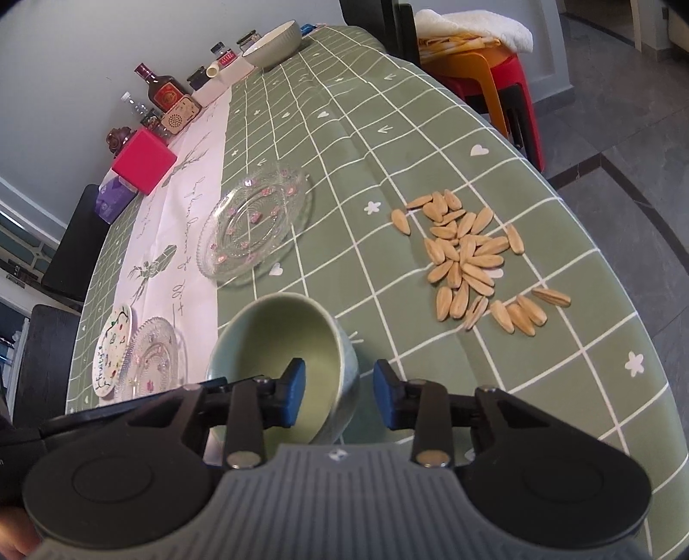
Q1. Distance from point (187, 90) to the bowl at (280, 336)? Report lengths in cm. Tell me briefly.
A1. Approximately 93 cm.

Q2. From where this photo was taken, how far away is the bowl at (280, 336)? Report lengths in cm. Tell me briefly.
A2. Roughly 18 cm.

Q3. So how much further back is point (184, 57) than point (250, 234), then? Report lengths in cm. Tell me briefly.
A3. It's 35 cm farther away.

Q4. Less than 90 cm between the lens and point (324, 43)? Reply YES or NO.
A4. YES.

Q5. For point (399, 360) and point (206, 251), which is farther from the camera? Tell me briefly.
A5. point (206, 251)

Q6. What depth does the camera see point (193, 102) at? Report lengths in cm. Tell me briefly.
A6. Maybe 73 cm.

